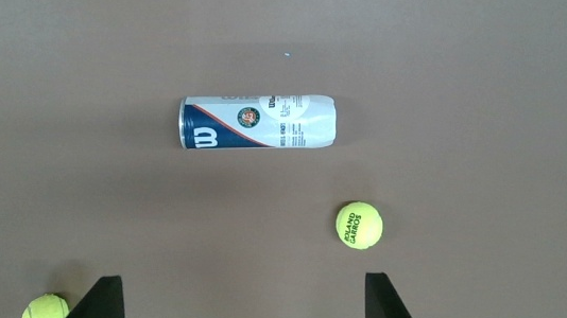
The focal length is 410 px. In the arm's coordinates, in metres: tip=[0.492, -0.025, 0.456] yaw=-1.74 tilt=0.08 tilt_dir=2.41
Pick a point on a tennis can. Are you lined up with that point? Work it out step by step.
Tennis can: at (258, 122)
Where the gripper would land: (273, 122)
Error right in the picture ≈ -0.019 m
Error up in the picture ≈ 0.001 m
Picture right, in the arm's axes = (cos(yaw), sin(yaw)) = (cos(-1.74), sin(-1.74)) = (-0.168, -0.986)
Picture up, in the arm's axes = (-sin(yaw), cos(yaw)) = (0.986, -0.168)
Move = error right * picture right + error up * picture up = -0.019 * (-0.168, -0.986) + 0.001 * (0.986, -0.168) = (0.004, 0.019) m
Goal = tip + move = (0.492, -0.025) + (0.004, 0.019) = (0.496, -0.006) m
Distance to move = sqrt(0.004^2 + 0.019^2) = 0.019 m
Lined up (within 0.02 m)? 0.019 < 0.02, so yes
